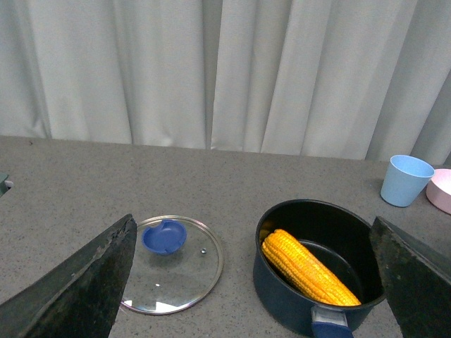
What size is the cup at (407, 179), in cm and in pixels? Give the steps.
Physical size: about 10.4 cm
Edge pixels: (398, 206), (415, 157)
Size in the image = sqrt((415 - 398)^2 + (206 - 157)^2) = 52 px
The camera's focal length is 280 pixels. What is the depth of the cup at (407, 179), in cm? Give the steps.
Depth = focal length * physical size / size in the image = 280 * 10.4 / 52 = 56.0 cm
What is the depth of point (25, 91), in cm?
64.3
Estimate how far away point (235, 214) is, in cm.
51.3
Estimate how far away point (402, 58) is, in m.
0.60
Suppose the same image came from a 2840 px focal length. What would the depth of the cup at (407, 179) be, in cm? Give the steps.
Depth = focal length * physical size / size in the image = 2840 * 10.4 / 52 = 568.0 cm
